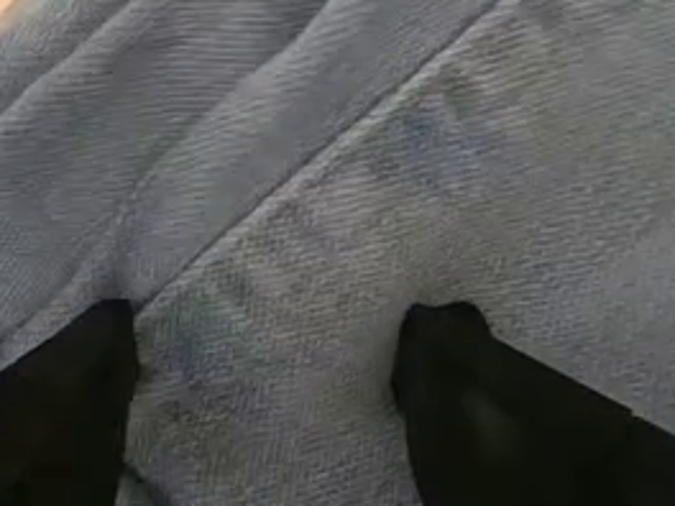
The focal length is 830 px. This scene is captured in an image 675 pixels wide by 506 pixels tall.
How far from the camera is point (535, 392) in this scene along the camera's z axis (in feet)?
0.269

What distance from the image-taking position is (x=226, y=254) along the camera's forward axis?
115mm

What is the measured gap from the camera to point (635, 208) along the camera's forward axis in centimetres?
12.9

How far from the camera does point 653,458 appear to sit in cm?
7.1

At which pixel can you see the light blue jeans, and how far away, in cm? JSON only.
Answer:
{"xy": [269, 279], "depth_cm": 11.6}

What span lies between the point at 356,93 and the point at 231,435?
0.168 feet

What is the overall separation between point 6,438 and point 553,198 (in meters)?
0.087

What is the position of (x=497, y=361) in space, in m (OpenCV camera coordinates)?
(0.015, 0.011, 0.088)

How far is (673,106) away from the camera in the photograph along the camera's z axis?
129mm

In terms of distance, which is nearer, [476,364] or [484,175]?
[476,364]

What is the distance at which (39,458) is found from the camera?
6.3 cm

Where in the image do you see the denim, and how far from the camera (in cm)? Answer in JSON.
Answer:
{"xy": [489, 60], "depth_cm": 12.2}

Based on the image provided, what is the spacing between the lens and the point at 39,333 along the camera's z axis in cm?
11.2

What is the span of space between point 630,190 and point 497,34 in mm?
29

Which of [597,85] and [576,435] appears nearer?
[576,435]

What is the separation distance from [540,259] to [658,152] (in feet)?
0.076

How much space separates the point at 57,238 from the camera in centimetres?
11.3

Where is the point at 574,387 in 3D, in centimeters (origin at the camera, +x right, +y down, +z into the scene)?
(2.1, 1.2, 8.3)

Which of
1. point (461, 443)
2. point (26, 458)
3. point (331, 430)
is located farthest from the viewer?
point (331, 430)
